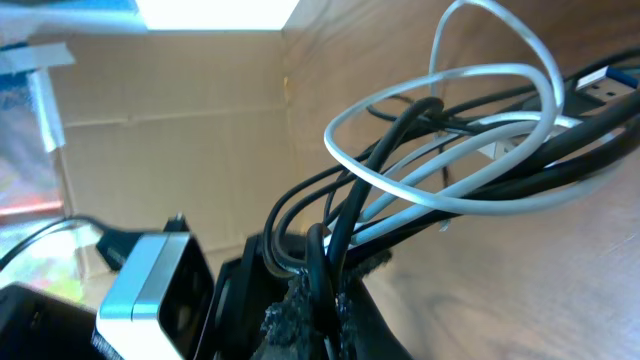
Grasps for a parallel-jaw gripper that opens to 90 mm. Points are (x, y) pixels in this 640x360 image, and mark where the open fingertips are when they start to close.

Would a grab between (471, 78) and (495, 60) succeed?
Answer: No

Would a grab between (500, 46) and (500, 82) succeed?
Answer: No

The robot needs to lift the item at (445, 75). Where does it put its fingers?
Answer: [[461, 57], [461, 88]]

